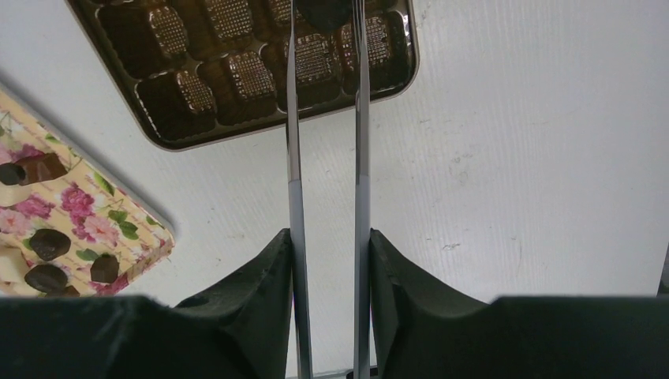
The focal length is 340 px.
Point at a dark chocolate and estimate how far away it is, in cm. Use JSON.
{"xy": [105, 264], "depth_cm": 34.0}
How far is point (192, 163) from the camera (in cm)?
29.8
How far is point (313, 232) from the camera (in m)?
0.332
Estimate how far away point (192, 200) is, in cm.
31.7
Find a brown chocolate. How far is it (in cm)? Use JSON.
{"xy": [50, 242], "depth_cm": 32.4}
